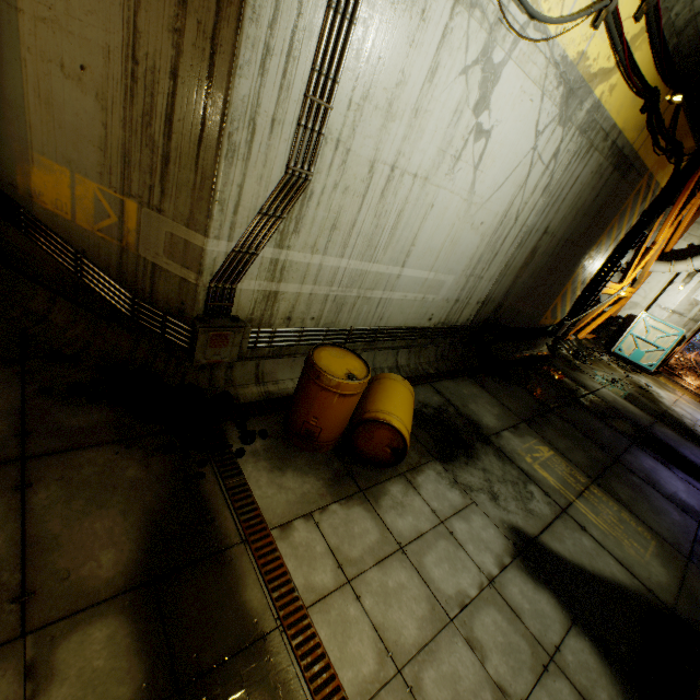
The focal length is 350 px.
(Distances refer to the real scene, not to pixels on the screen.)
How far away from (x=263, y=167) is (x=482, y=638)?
5.01m

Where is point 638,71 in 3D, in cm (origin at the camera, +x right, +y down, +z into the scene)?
(478, -461, 580)

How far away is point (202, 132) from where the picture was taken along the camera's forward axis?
3174 millimetres

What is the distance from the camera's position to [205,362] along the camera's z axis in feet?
13.9

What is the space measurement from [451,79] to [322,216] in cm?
215

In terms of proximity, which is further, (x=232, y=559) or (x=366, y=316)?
(x=366, y=316)

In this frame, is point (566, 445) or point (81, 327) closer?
point (81, 327)

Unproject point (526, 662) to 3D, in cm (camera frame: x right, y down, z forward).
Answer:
(166, 293, 328)

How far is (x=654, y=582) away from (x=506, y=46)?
282 inches

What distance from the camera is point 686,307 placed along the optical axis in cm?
1377

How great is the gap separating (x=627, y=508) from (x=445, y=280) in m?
4.96

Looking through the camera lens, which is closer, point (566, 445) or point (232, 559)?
point (232, 559)

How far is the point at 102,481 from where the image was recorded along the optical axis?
3.25 metres

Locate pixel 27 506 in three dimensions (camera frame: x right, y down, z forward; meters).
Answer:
(-2.65, 1.29, 2.88)

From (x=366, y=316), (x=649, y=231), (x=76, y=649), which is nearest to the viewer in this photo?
(x=76, y=649)

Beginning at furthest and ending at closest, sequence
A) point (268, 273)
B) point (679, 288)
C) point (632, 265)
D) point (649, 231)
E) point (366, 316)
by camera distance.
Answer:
point (679, 288), point (632, 265), point (649, 231), point (366, 316), point (268, 273)

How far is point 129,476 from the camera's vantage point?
3387mm

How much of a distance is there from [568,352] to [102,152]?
44.9 ft

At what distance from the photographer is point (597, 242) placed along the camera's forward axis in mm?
9352

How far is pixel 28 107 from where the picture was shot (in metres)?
3.63

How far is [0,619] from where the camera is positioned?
7.57 feet

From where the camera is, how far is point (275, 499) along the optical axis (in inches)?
147

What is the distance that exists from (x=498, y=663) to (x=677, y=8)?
30.6ft
